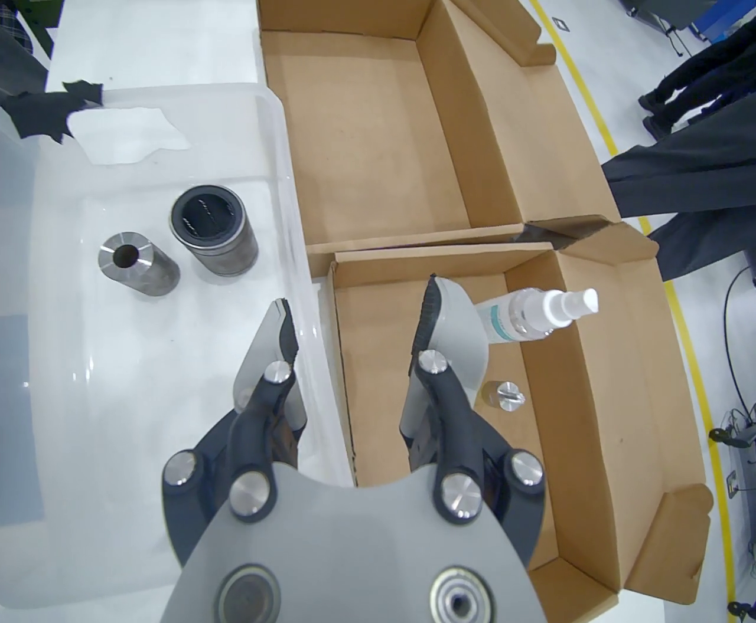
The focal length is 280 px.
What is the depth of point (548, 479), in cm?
28.0
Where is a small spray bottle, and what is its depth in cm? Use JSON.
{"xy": [526, 314], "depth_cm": 20.0}
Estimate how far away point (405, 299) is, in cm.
28.8
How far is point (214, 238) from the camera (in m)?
0.197
